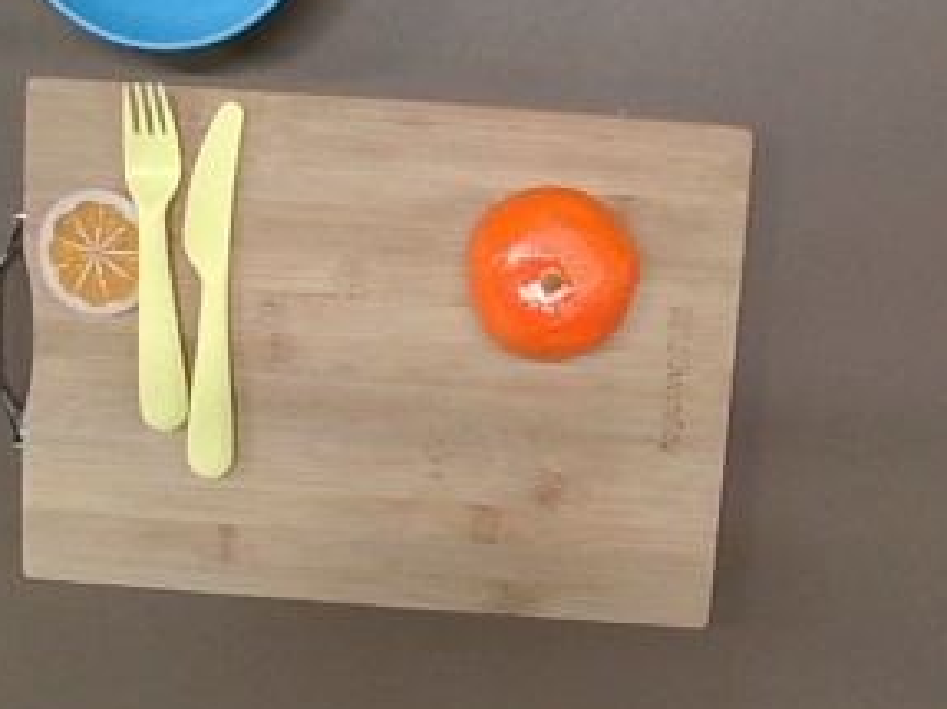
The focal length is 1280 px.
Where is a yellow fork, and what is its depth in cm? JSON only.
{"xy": [146, 113], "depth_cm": 57.6}
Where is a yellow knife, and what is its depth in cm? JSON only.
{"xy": [212, 189], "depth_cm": 58.2}
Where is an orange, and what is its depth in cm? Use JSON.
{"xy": [549, 255], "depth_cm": 53.3}
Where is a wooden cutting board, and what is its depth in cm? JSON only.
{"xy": [424, 469], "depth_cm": 60.2}
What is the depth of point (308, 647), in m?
0.627
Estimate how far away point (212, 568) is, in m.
0.609
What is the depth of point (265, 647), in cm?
62.7
